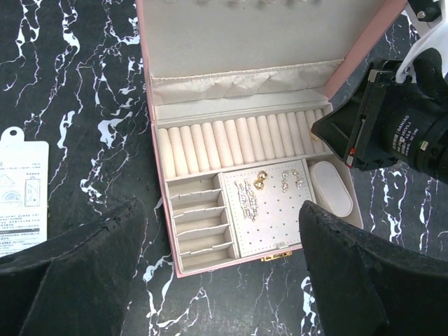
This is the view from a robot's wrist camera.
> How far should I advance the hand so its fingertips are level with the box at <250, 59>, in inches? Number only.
8.0
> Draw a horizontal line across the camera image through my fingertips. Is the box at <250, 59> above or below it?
above
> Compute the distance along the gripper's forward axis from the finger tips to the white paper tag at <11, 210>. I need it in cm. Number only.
10.9
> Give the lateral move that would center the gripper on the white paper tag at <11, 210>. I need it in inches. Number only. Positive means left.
+9.9
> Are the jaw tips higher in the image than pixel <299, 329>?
yes
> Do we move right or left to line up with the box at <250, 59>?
right
